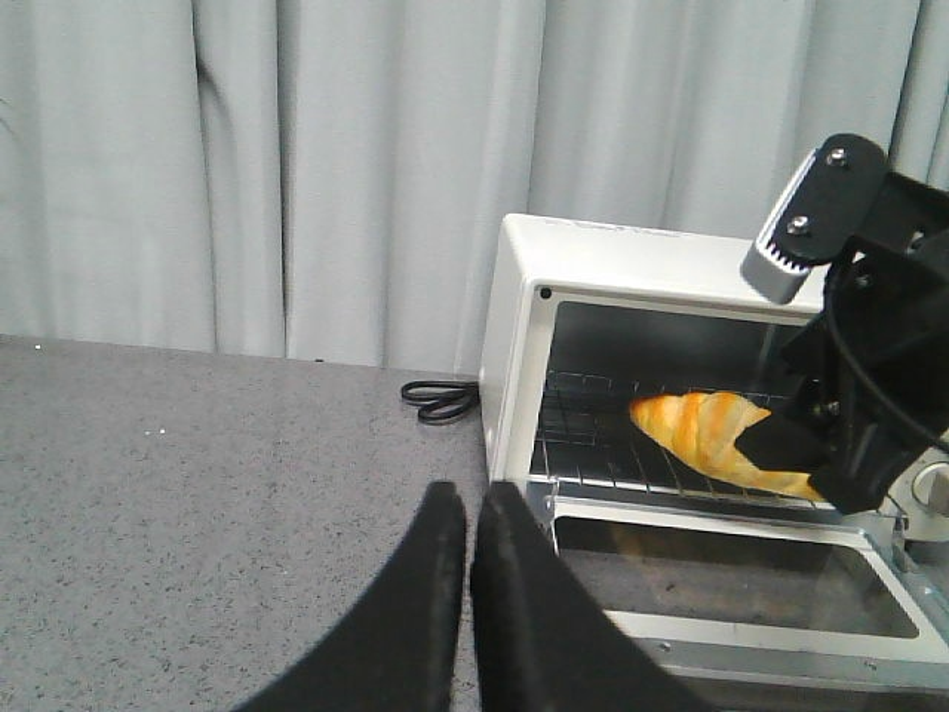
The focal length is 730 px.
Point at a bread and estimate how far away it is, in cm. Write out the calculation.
Position in the image: (697, 426)
Edges: (717, 477), (743, 397)
Apparent size = √((743 − 717)² + (477 − 397)²) = 84 px
Real size ≈ 5.9 cm
Depth = focal length × real size ÷ apparent size = 730 × 5.9 ÷ 84 = 51.3 cm
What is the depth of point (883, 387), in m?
0.277
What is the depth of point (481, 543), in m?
0.097
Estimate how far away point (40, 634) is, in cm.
40.9
